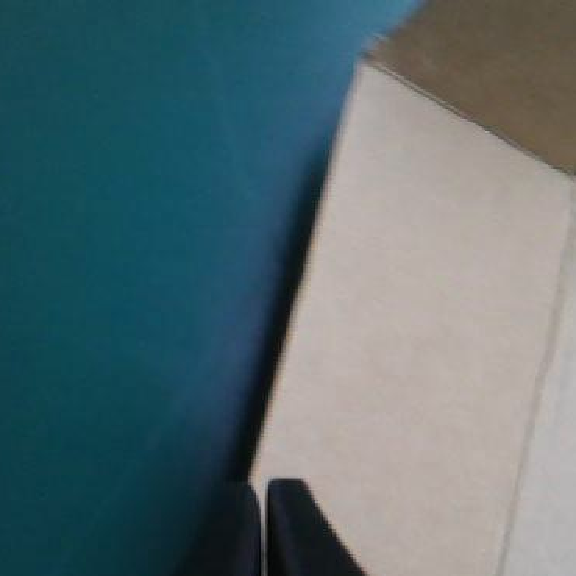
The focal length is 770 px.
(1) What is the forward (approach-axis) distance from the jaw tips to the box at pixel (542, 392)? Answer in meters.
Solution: 0.149 m
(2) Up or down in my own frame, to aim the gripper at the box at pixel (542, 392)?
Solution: Down
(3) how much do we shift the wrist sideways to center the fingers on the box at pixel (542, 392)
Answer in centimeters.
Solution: Right by 10.2 cm
